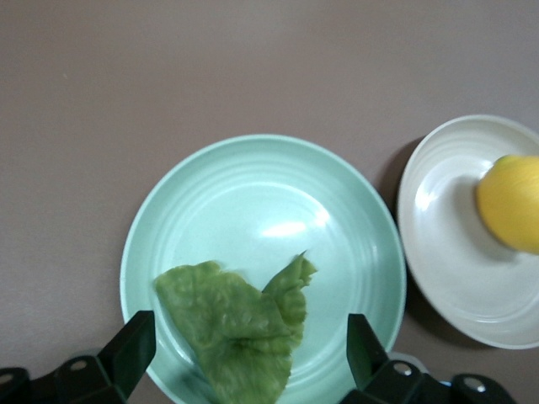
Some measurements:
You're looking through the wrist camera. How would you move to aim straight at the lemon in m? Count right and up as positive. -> (0.205, 0.066)
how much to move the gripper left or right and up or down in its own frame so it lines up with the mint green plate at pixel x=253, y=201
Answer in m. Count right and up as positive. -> (-0.004, 0.057)
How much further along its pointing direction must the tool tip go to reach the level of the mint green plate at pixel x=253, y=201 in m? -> 0.096
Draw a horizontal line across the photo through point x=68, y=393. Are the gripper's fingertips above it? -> yes
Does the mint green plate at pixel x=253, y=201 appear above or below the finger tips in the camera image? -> above
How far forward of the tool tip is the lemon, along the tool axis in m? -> 0.110
